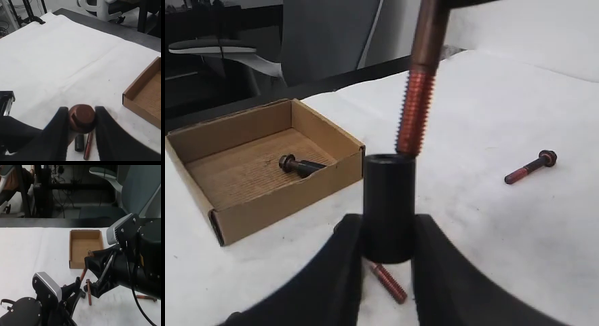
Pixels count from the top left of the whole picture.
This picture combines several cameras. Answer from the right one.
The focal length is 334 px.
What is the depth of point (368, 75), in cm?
62.4
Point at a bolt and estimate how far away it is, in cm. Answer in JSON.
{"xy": [415, 115], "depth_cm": 11.8}
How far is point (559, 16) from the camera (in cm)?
60.1
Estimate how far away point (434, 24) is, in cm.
12.0
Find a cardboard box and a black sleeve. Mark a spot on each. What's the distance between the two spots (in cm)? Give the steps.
Cardboard box: pixel (280, 200), depth ≈ 29.4 cm
Black sleeve: pixel (389, 190), depth ≈ 10.7 cm
Difference across the image ≈ 9.7 cm
Depth difference = 29.4 − 10.7 = 18.7 cm
Straight-line distance = √(difference across the image² + depth difference²) = √(9.7² + 18.7²) = 21.1 cm
